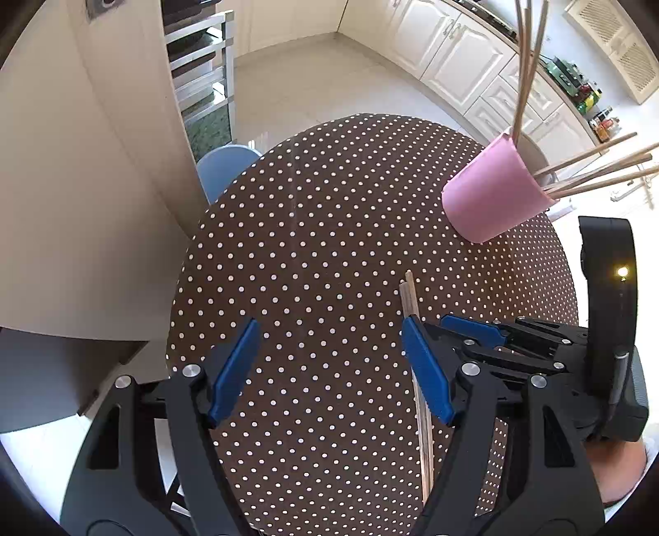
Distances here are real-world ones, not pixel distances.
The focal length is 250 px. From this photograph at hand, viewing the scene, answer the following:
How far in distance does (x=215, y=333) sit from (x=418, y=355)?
0.449ft

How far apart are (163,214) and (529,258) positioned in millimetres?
464

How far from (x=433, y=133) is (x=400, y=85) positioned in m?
1.581

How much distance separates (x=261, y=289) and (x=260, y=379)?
0.066m

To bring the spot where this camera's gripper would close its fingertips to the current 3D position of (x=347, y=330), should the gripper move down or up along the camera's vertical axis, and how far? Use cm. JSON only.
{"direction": "down", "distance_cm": 2.3}

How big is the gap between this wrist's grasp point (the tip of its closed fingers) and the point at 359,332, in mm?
66

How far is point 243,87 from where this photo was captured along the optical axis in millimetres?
1134

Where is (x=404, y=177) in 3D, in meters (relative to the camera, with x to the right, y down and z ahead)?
(0.075, -0.077, 0.246)

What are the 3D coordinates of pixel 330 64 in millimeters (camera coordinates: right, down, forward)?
(-10, -1258, 1358)

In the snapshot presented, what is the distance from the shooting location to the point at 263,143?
1049 mm

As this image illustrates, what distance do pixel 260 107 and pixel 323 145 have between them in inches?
44.94

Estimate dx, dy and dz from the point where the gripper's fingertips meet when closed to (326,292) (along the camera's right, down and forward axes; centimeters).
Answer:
(-0.4, -0.5, 6.0)

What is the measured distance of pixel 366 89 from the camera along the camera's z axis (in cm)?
134.1

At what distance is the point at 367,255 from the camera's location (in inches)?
8.19

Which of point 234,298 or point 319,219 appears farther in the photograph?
point 319,219

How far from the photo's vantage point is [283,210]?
0.665 ft

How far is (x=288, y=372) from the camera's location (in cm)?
16.6

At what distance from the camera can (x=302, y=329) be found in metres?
0.178

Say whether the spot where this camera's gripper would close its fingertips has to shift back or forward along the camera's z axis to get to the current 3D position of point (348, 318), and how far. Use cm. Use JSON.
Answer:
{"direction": "forward", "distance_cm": 5.8}

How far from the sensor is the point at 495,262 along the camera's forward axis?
244 mm

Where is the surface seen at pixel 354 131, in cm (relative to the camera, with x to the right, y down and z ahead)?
(2.5, -13.1, 25.1)

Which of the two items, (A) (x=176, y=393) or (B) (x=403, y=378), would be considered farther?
(B) (x=403, y=378)

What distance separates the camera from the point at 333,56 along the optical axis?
1406mm

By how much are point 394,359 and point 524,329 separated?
10.5cm

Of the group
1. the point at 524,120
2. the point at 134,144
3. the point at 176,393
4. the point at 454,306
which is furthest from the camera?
the point at 524,120

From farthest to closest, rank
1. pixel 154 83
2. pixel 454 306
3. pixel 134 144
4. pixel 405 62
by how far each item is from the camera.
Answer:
pixel 405 62
pixel 454 306
pixel 134 144
pixel 154 83
